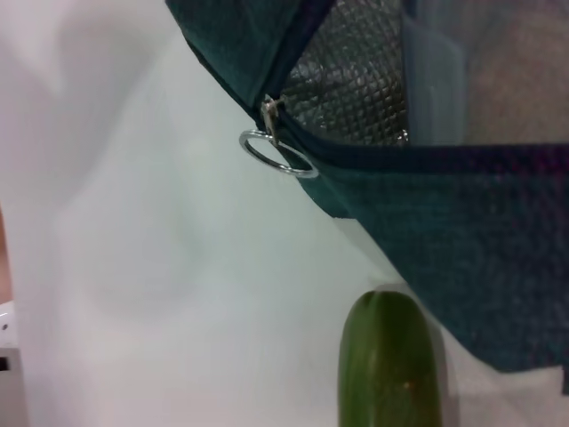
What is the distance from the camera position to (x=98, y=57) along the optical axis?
0.320 meters

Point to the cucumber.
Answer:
(390, 365)

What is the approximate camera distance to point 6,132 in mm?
325

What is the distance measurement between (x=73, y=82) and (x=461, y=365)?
0.863 feet

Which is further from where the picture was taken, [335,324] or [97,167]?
[97,167]

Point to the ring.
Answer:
(277,154)

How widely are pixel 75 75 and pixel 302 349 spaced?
20.9 centimetres

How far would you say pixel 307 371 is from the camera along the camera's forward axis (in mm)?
255

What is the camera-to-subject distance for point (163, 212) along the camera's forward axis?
0.294 metres

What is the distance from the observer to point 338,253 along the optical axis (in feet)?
0.844

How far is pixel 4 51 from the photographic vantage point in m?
0.333

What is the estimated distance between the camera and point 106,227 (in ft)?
0.998

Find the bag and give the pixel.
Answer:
(462, 223)

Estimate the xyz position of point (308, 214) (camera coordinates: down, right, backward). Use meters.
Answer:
(0.000, 0.009, -0.264)

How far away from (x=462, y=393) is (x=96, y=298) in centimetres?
19.7

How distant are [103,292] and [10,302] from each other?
0.068 m

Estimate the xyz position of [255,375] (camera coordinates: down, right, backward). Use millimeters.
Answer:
(78, -17, -263)

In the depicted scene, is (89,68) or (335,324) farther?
(89,68)

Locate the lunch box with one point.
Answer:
(444, 80)

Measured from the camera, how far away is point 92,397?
0.967 feet
